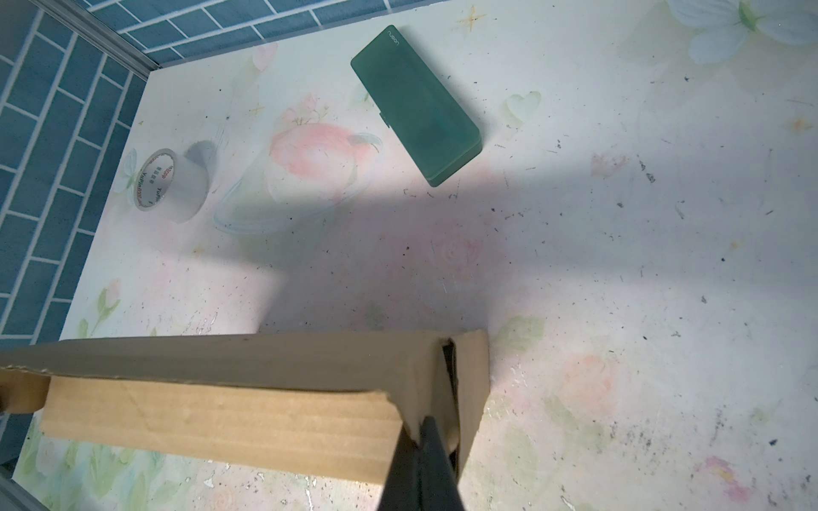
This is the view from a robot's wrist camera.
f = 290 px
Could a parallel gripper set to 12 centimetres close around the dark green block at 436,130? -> Yes
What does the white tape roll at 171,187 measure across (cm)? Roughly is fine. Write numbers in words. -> Eleven centimetres
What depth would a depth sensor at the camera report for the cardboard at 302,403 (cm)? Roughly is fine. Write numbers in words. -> Nine centimetres
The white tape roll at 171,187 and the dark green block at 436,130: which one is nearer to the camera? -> The dark green block
